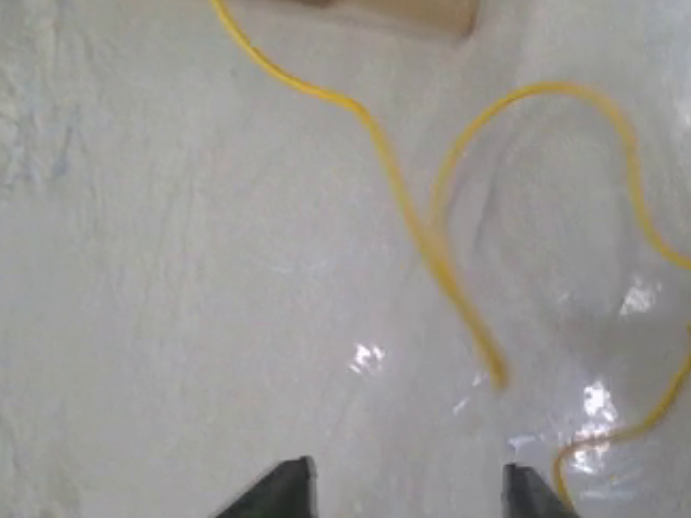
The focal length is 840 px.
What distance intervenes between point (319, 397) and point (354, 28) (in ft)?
0.35

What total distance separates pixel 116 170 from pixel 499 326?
14.4cm

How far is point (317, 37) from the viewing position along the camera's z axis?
0.24 metres

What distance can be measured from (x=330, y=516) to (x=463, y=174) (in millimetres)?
112

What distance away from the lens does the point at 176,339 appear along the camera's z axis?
282 millimetres

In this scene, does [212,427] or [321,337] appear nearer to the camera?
[321,337]

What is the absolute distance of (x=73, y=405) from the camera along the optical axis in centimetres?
31.2

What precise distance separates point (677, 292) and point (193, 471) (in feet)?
0.56

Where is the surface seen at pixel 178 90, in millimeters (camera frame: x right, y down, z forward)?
(-51, -51, 273)

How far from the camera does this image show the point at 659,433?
196mm

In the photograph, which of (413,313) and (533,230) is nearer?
(533,230)

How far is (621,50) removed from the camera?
0.20 metres

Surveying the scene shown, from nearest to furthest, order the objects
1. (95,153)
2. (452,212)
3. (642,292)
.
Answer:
1. (642,292)
2. (452,212)
3. (95,153)

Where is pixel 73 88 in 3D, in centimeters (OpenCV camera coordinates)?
(-9.0, -5.6, 29.9)

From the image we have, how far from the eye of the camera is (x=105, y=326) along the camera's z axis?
0.982ft

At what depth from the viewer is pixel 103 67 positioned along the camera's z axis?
29.0cm

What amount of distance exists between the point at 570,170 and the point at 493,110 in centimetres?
2.6

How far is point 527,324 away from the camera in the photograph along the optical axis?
214 millimetres

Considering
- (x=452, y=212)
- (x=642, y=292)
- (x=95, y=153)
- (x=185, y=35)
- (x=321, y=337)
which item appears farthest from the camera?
(x=95, y=153)

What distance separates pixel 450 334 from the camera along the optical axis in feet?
0.74

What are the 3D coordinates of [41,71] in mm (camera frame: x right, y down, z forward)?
(-102, -63, 306)

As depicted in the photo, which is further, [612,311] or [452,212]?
[452,212]

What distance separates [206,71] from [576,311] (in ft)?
0.45
